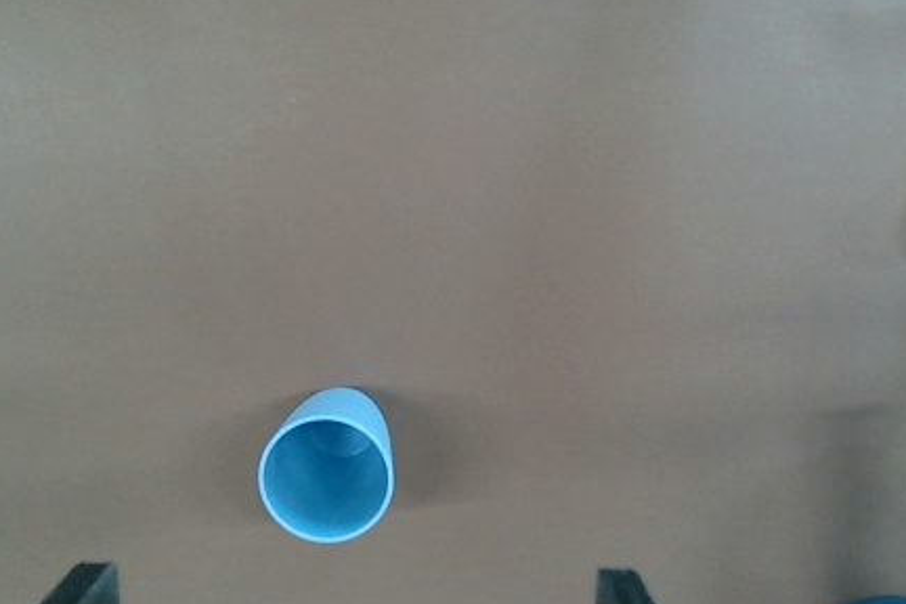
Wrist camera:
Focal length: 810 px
Input: left shift needed to align gripper with the sky-blue cup at pixel [326, 466]?
Output: Yes
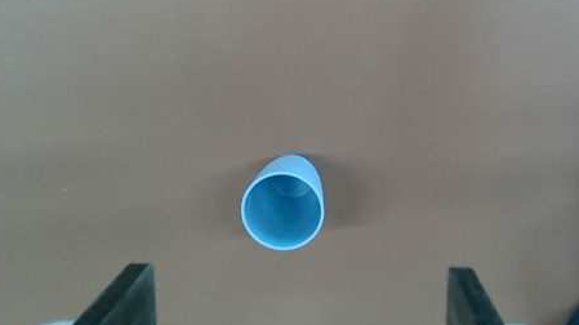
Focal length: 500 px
Input: left shift needed to align gripper with the sky-blue cup at pixel [281, 205]?
Output: Yes
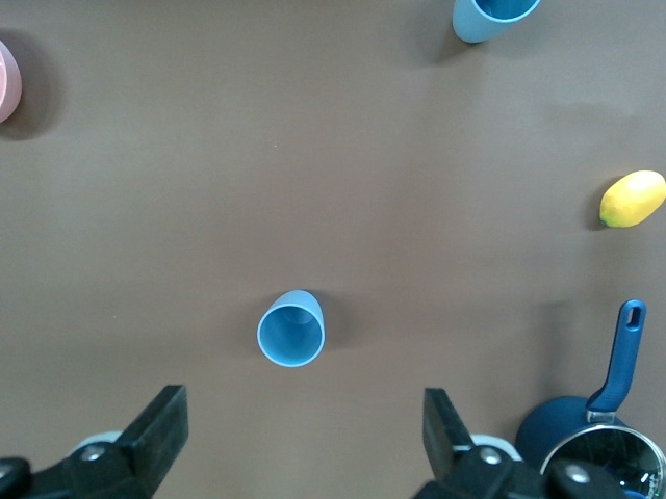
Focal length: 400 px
Input: left shift needed to align gripper with the sky-blue cup at pixel [289, 332]?
Output: Yes
